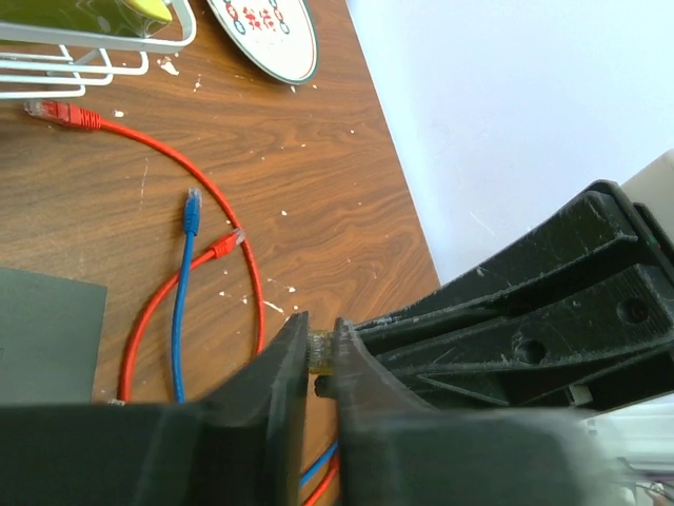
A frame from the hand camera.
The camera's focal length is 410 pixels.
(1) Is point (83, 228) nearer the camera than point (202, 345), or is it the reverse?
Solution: point (83, 228)
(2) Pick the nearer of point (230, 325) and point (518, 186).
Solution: point (230, 325)
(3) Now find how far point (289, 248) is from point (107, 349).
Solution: approx. 0.210 m
